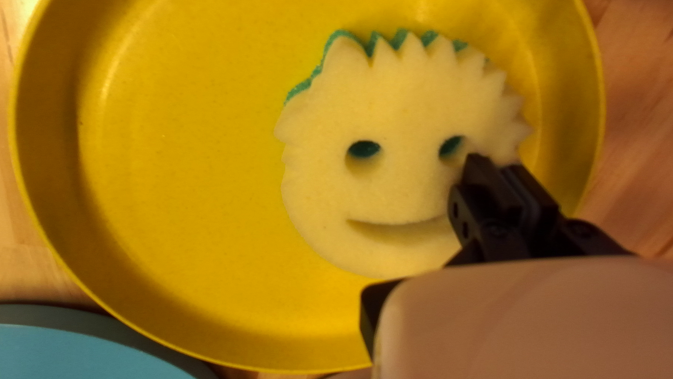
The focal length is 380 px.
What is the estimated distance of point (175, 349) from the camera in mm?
234

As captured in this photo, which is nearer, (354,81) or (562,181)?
(354,81)

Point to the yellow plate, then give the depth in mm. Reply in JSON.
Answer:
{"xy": [173, 205], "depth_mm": 190}

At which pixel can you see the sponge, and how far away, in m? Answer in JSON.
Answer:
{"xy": [374, 187], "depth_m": 0.153}

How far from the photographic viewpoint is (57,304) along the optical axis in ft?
0.73

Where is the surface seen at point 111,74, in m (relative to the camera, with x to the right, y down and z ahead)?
(-0.091, -0.047, 0.154)

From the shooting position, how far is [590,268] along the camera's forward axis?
0.253 ft

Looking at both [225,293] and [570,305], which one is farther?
[225,293]

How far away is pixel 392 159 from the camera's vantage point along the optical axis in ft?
0.48

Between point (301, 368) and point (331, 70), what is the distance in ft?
0.61

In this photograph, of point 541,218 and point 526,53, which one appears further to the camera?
point 526,53

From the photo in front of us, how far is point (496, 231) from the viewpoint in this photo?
0.363 ft

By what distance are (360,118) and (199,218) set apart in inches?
4.13

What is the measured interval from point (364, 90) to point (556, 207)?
2.85 inches

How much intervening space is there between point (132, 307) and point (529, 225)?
7.64 inches

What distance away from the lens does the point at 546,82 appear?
17.0 cm

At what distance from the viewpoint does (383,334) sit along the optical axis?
72mm

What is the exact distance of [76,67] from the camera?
14.4 centimetres

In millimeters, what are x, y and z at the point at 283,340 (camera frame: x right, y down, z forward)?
(-34, 96, 243)
